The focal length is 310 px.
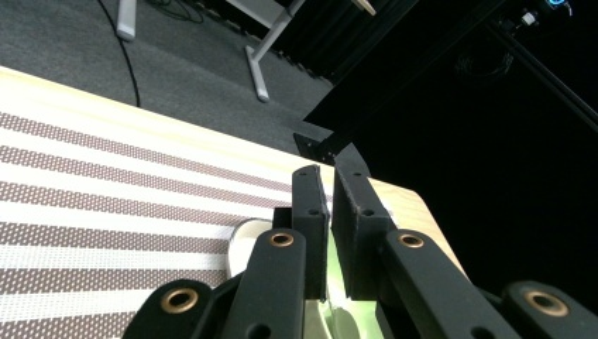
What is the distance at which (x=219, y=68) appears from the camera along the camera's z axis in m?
1.68

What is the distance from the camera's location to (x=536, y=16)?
1.18m

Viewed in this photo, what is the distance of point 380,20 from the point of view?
223.2 cm

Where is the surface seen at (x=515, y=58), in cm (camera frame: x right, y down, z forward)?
(86.4, -44.3, 121.1)

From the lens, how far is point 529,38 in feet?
3.94

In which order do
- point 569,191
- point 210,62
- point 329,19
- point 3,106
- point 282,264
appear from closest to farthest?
point 282,264, point 3,106, point 569,191, point 210,62, point 329,19

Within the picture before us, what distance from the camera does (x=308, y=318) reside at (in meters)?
0.16

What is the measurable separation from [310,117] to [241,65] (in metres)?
0.61

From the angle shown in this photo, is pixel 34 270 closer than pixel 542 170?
Yes

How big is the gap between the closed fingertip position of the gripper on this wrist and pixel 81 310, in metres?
0.14

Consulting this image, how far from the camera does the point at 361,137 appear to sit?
1754 millimetres

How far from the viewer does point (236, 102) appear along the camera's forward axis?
1589mm

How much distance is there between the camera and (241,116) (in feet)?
5.07

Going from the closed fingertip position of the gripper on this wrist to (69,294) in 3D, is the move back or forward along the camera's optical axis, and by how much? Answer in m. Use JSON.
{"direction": "forward", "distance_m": 0.034}

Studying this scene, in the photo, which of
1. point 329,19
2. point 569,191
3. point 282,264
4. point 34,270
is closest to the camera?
point 282,264

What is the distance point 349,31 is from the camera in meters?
2.27

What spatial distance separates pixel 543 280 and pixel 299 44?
78.05 inches

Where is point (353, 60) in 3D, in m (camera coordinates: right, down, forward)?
(0.437, -0.884, 2.464)

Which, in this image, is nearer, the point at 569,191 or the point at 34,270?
the point at 34,270

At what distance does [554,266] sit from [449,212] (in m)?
0.40

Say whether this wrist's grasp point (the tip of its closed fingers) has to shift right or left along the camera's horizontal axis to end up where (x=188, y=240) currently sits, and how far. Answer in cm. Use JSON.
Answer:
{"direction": "left", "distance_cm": 8.4}

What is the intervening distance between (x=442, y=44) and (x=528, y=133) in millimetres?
510

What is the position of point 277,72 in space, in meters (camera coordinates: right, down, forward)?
(-0.153, -0.678, 2.140)

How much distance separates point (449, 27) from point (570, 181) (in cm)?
75.8

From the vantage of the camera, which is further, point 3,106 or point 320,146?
point 320,146

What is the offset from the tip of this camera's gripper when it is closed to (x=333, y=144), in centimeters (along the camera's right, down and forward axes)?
(18.1, -14.5, 158.0)

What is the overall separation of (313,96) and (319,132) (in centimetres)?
41.0
